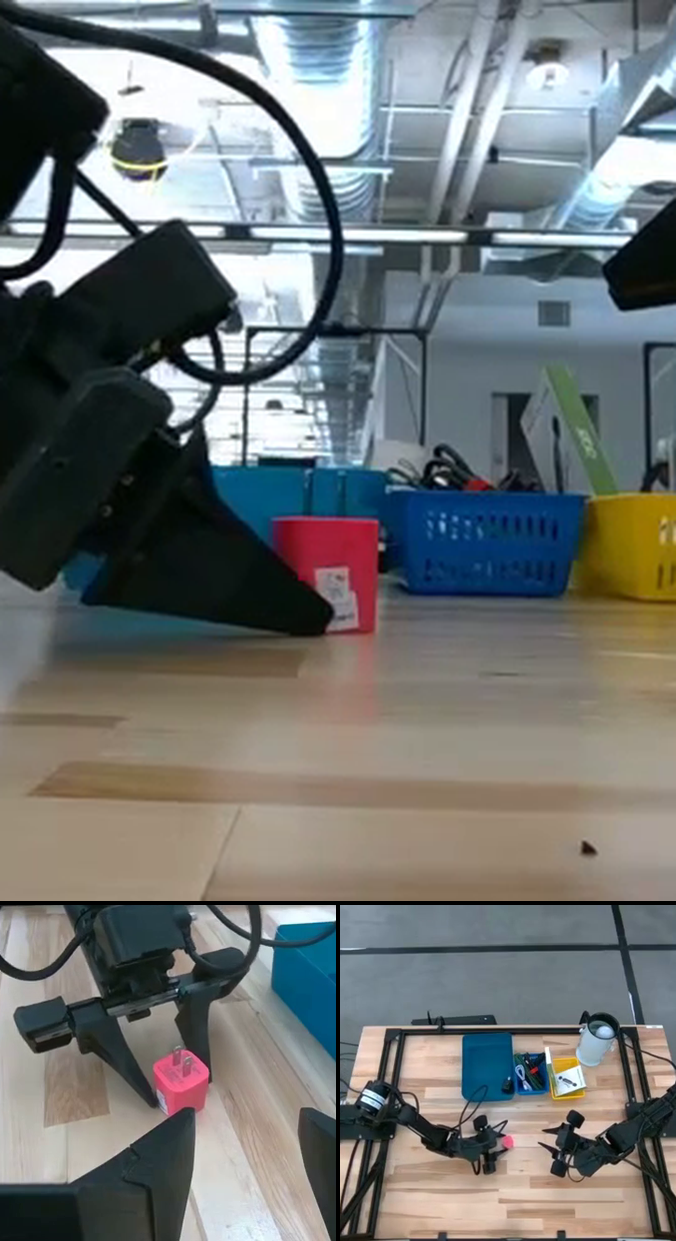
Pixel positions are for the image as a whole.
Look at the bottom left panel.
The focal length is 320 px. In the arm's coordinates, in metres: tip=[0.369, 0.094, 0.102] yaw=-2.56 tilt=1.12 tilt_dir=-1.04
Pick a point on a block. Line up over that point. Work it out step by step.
Block: at (182, 1083)
Going straight down, the gripper lands at: (212, 1231)
Gap right in the picture ≈ -0.027 m
Gap up in the picture ≈ 0.085 m
Picture right, in the arm's axes = (cos(yaw), sin(yaw)) = (cos(-2.56), sin(-2.56)) = (-0.836, -0.549)
Picture up, in the arm's axes = (-sin(yaw), cos(yaw)) = (0.549, -0.836)
Move = gap right × picture right + gap up × picture up = -0.027 × (-0.836, -0.549) + 0.085 × (0.549, -0.836) = (0.069, -0.056) m
New position = tip + move = (0.369, 0.094) + (0.069, -0.056) = (0.438, 0.038) m
Length of the move = √(0.069² + (-0.056)²) = 0.089 m
Already lined up (within 0.02 m)? 0.089 ≥ 0.02, so no
